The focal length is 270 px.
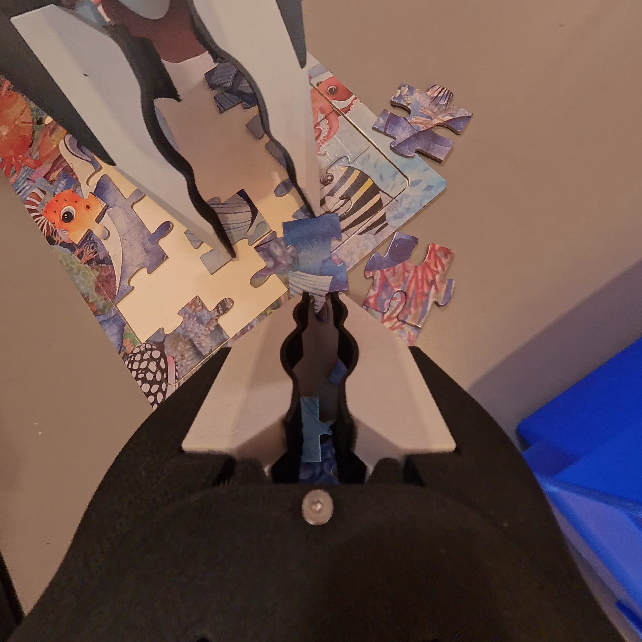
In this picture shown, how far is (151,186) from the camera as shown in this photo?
0.397 ft

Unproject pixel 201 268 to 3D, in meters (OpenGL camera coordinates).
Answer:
(-0.075, 0.033, -0.169)

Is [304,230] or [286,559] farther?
[304,230]

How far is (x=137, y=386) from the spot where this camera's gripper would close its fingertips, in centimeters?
12.7

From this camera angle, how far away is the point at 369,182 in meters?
0.16

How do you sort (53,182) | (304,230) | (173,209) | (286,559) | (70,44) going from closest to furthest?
(286,559)
(70,44)
(173,209)
(304,230)
(53,182)

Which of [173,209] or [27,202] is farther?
[27,202]

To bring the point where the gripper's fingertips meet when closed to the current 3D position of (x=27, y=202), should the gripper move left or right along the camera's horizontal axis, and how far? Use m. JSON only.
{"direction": "left", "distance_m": 0.213}

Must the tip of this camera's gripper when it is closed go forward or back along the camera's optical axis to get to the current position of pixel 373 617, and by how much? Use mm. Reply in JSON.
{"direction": "back", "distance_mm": 114}

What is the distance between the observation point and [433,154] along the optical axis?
0.512ft

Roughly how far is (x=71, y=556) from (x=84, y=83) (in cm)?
13.8

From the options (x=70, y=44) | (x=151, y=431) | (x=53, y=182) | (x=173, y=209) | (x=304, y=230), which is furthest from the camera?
(x=53, y=182)

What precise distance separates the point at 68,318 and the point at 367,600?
228mm

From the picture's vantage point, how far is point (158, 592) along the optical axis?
4.0 centimetres

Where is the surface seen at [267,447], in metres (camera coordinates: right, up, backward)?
(-0.014, -0.032, -0.068)

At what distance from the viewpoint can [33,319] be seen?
7.20 inches

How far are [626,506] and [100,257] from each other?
0.864ft

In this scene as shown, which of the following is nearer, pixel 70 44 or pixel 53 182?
pixel 70 44

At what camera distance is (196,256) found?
0.17 m

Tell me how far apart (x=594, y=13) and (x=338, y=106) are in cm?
14.9

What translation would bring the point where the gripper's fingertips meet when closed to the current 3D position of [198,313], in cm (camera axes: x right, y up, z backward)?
(-7.6, -1.0, -1.4)

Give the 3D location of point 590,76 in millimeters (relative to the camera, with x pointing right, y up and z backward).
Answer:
(148, 134, -148)

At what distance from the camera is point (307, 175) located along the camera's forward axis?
5.36 inches

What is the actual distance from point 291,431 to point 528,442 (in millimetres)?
109

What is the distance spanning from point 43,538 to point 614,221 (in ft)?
1.21

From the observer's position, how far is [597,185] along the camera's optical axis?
14.2 centimetres

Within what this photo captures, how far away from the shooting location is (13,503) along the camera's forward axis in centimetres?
16.9
